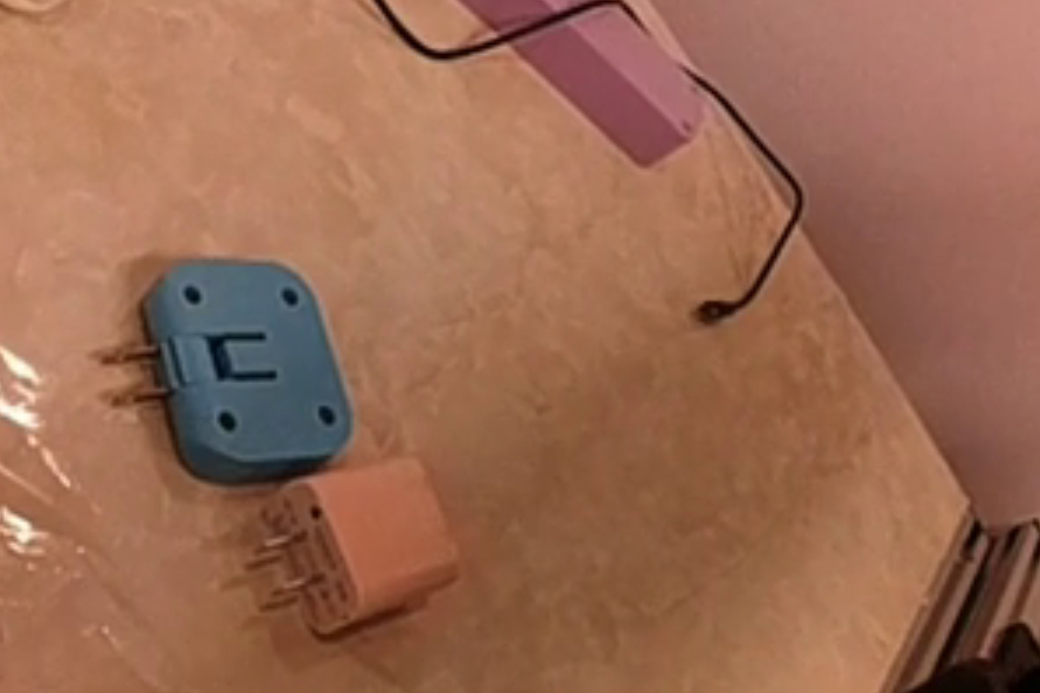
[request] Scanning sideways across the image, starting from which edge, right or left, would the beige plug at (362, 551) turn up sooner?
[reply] left
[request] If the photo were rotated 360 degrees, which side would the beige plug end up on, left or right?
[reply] left
